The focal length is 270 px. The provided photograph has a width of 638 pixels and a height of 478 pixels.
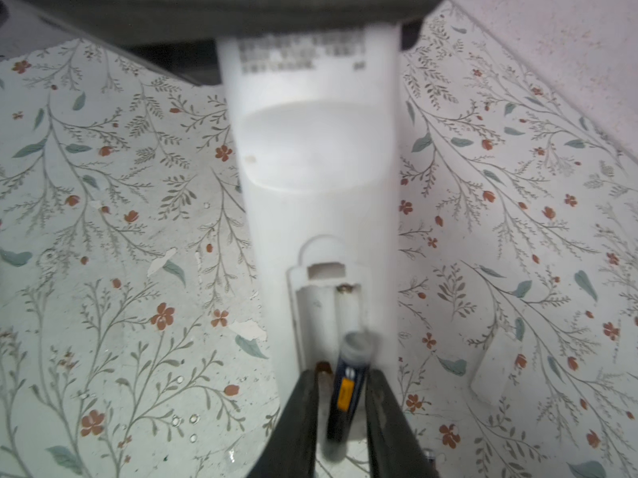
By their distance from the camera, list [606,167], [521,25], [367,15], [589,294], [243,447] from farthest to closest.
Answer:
[521,25] > [606,167] > [589,294] > [243,447] > [367,15]

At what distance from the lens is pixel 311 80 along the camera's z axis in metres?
0.068

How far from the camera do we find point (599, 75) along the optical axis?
35.4 centimetres

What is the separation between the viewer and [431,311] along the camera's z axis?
0.250 metres

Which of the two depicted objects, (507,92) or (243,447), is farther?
(507,92)

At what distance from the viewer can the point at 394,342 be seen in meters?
0.094

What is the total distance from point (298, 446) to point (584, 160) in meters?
0.467

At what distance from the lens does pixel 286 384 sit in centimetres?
9.7

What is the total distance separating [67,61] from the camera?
0.339m

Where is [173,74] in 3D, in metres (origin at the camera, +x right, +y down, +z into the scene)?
(-0.045, -0.049, 0.088)

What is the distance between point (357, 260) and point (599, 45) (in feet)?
1.748

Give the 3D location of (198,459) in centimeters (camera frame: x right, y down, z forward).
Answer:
(-8.6, 15.0, 20.7)

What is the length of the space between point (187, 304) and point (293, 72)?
0.226m

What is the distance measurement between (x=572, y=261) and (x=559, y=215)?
53 millimetres

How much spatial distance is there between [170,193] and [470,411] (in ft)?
1.102

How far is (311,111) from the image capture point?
71mm

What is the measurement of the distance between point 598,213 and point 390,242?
38.5 centimetres

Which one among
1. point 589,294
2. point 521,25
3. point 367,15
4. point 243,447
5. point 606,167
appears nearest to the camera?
point 367,15

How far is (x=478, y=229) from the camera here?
0.283 meters

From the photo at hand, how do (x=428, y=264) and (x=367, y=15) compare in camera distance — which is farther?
(x=428, y=264)

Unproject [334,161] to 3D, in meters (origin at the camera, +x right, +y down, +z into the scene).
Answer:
(0.005, -0.020, 0.074)

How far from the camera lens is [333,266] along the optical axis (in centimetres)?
8.6

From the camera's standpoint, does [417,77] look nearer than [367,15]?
No
